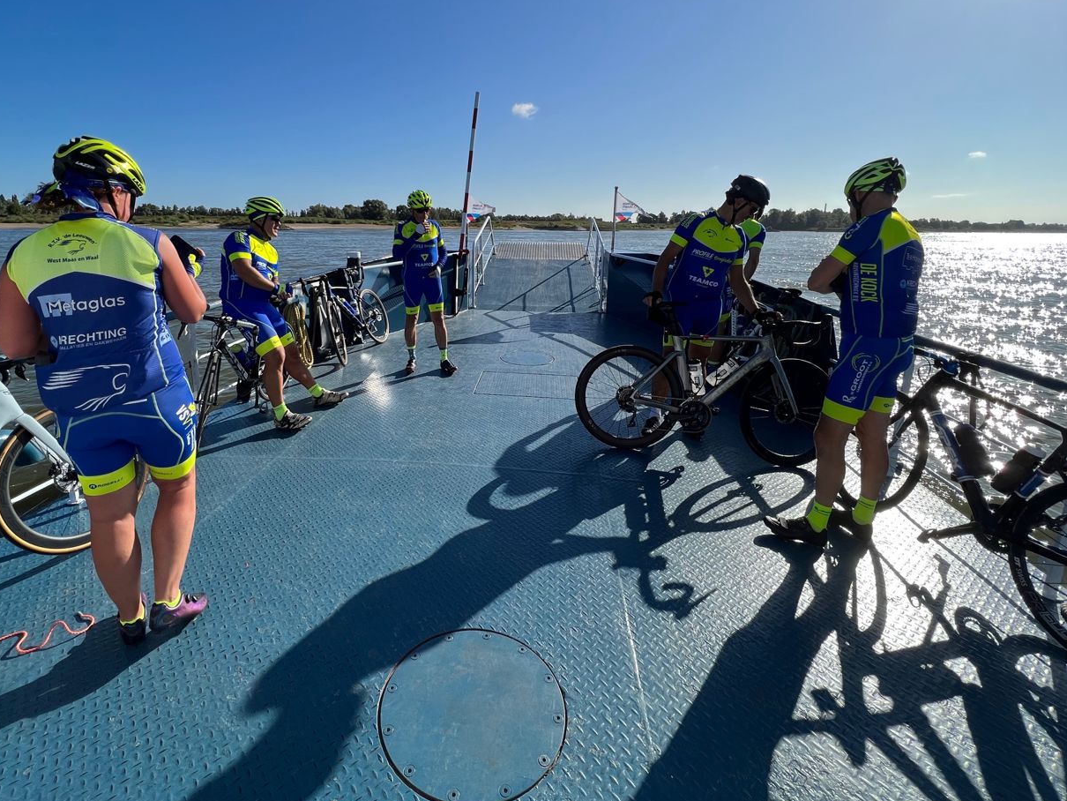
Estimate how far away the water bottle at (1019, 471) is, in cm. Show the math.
Edges: (1039, 453), (1002, 493)
Physical span ≈ 22.1 cm
Apparent span = sqrt((1039 - 1002)^2 + (493 - 453)^2) = 54 px
Focal length ≈ 510 px
Depth = focal length * physical span / apparent span = 510 * 22.1 / 54 = 208.7 cm
